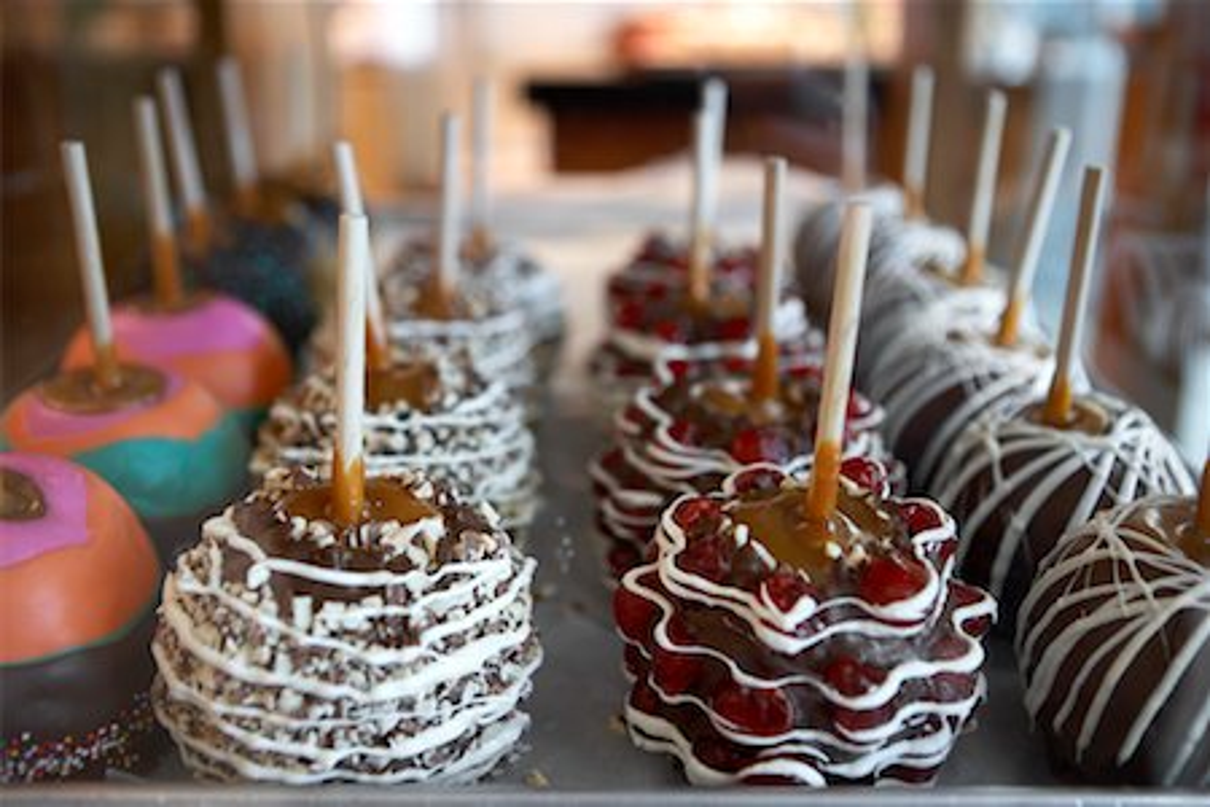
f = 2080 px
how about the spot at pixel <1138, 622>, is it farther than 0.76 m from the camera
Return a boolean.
false

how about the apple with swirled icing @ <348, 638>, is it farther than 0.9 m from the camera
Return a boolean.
false

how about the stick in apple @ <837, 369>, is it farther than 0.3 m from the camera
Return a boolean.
true

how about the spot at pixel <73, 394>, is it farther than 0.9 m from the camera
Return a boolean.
false

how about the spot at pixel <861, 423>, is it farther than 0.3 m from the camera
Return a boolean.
true

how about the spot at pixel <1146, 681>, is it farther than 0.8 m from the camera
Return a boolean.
false

